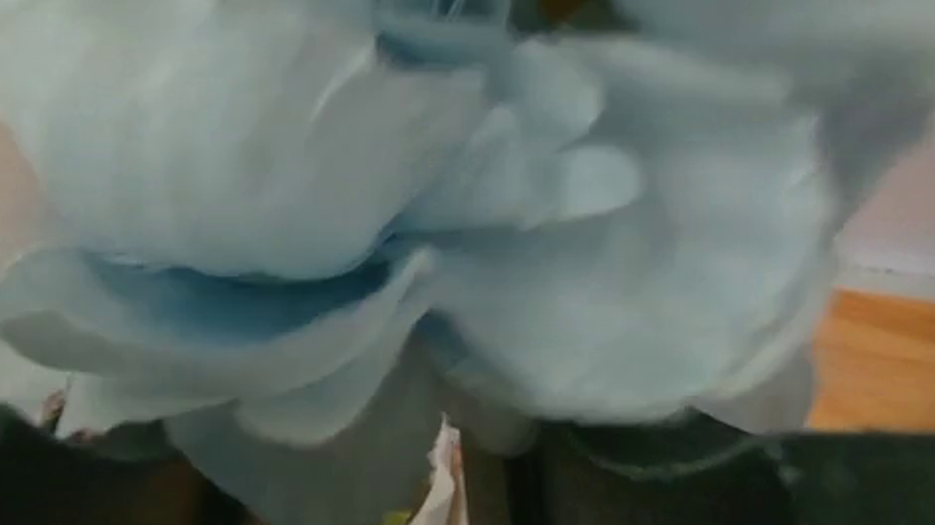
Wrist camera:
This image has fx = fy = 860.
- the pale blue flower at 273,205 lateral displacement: Left: 0.007 m
